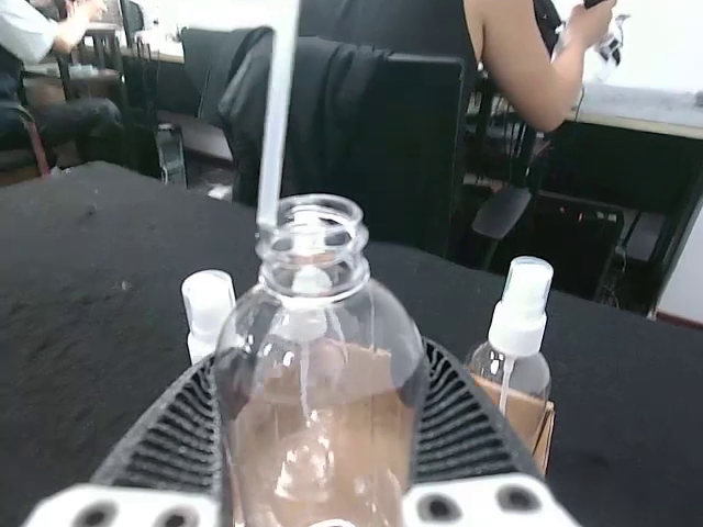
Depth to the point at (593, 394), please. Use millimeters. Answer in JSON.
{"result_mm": 382}
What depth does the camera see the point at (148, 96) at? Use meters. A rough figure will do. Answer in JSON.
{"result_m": 2.02}
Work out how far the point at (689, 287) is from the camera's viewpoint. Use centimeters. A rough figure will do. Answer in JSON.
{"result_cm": 153}
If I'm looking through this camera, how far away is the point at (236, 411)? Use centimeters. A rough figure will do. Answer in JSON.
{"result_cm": 10}
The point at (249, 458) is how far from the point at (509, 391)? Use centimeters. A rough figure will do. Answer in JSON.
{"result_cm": 18}
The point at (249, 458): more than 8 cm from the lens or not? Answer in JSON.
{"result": true}
